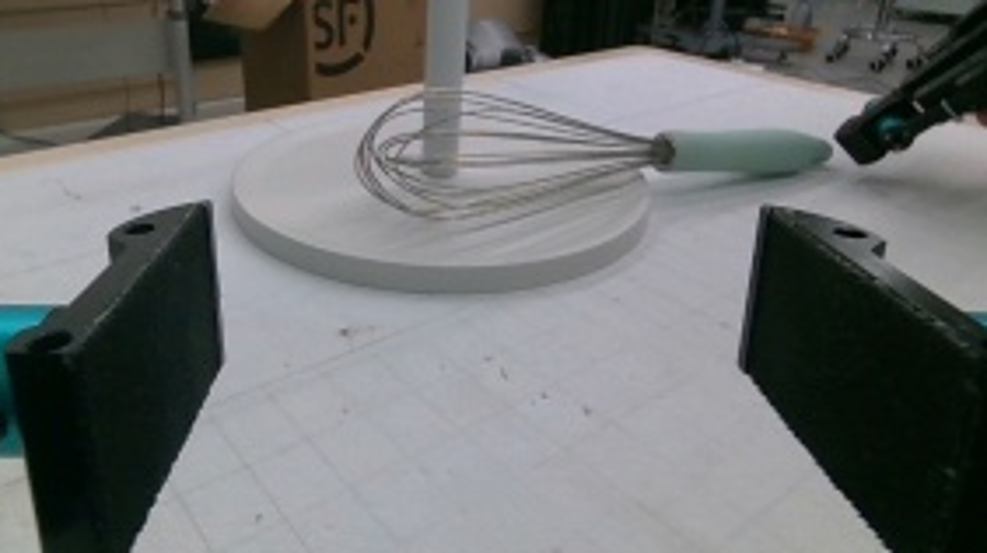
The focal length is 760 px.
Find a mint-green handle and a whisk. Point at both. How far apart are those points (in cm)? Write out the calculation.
Mint-green handle: at (757, 152), depth ≈ 41.1 cm
Whisk: at (537, 159), depth ≈ 41.2 cm
Difference in the image plane ≈ 12.0 cm
Depth difference = 41.2 - 41.1 = 0.1 cm
Total distance = √(difference in the image plane² + depth difference²) = √(12.0² + 0.1²) = 12.0 cm
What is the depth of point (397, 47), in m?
2.071
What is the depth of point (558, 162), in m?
0.409
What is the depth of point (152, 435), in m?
0.079
